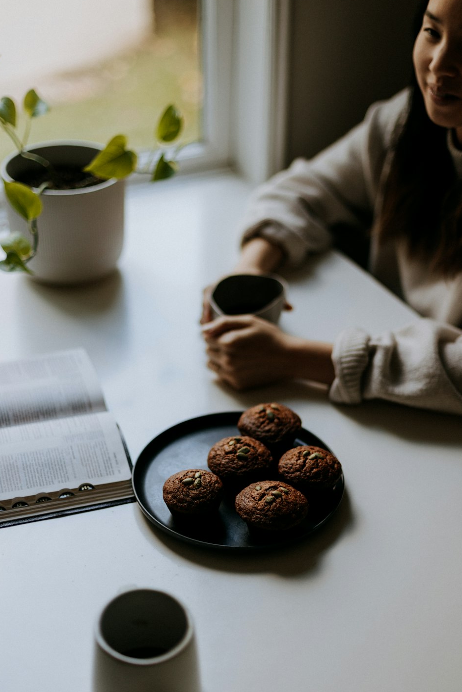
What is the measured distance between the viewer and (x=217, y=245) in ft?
4.19

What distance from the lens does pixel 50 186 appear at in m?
1.10

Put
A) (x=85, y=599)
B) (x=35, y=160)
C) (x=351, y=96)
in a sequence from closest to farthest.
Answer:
(x=85, y=599) → (x=35, y=160) → (x=351, y=96)

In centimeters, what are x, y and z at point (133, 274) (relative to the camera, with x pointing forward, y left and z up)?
(120, 17, 12)

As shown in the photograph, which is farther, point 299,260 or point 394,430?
point 299,260

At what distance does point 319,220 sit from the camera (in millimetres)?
1275

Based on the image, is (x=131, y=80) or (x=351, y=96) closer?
(x=351, y=96)

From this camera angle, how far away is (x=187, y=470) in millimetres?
758

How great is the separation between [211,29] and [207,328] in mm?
788

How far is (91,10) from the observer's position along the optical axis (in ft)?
4.92

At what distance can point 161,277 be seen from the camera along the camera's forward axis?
3.90ft

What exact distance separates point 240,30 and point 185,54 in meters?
0.21

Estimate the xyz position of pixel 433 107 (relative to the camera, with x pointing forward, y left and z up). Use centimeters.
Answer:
(98, -28, 34)

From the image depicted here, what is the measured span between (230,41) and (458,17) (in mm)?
667

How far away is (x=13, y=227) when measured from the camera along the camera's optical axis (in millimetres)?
1067

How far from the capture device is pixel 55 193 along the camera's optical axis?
104cm

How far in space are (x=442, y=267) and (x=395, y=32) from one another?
1.95 ft

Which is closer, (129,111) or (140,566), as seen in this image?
(140,566)

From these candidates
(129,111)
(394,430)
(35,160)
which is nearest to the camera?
(394,430)

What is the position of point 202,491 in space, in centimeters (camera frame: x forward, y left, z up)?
(71, 3, -15)

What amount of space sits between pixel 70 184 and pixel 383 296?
21.3 inches

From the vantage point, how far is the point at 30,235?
3.50 feet
